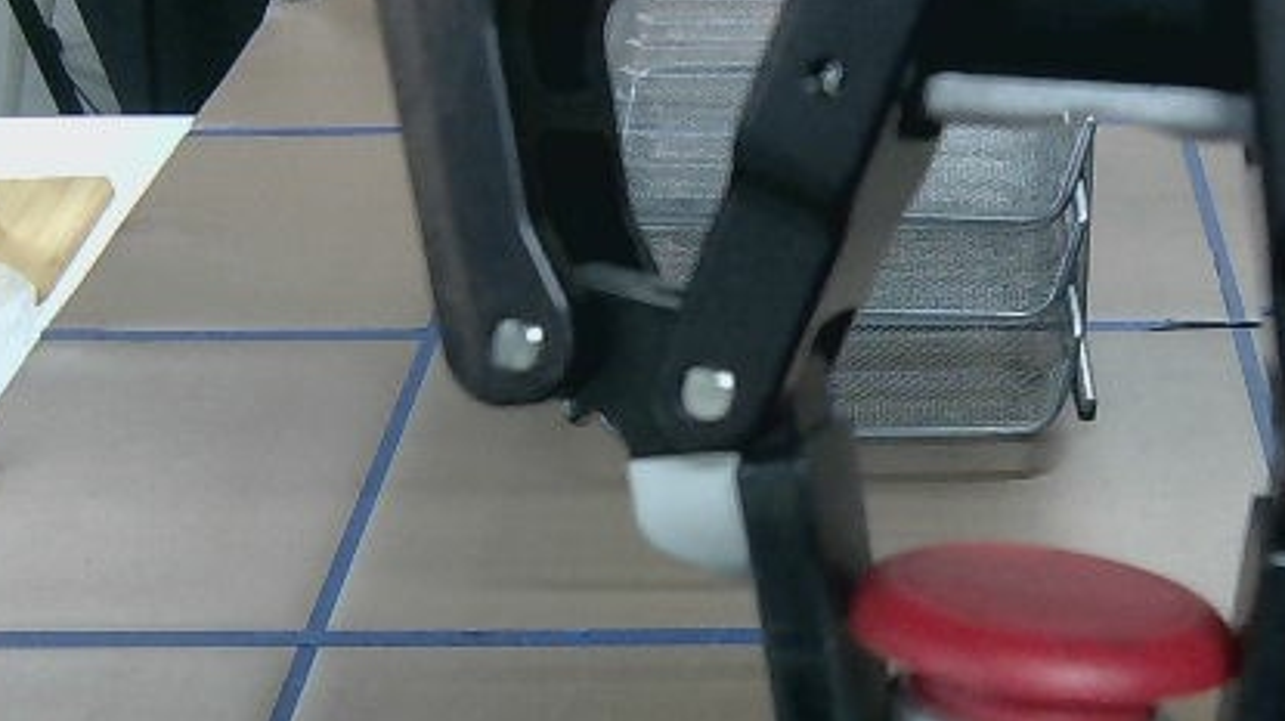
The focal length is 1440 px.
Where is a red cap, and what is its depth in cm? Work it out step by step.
Location: (1051, 648)
Edges: (854, 625), (1232, 667)
Size in the image = √((1232 - 854)² + (667 - 625)²) = 380 px
Physical size ≈ 3.8 cm
Depth = focal length × physical size / size in the image = 1440 × 3.8 / 380 = 14.4 cm
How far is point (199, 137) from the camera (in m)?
1.030
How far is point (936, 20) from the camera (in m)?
0.125
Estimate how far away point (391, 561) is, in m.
0.721
